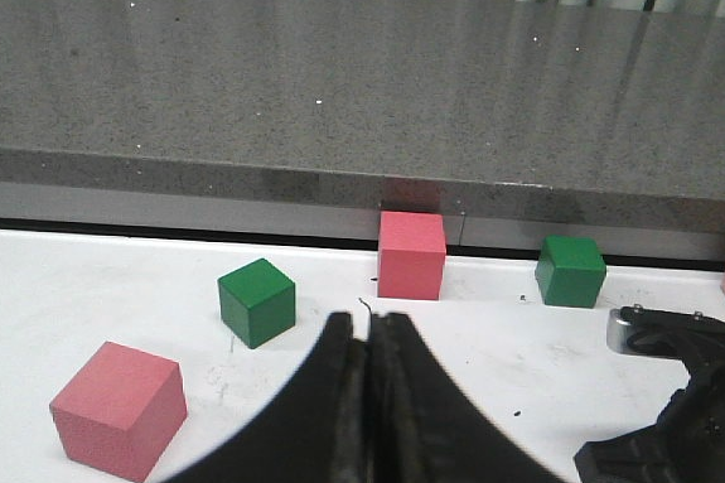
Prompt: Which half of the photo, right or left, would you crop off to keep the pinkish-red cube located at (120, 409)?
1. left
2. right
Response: 2

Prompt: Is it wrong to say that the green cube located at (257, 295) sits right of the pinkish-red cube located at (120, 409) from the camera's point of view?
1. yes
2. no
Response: 2

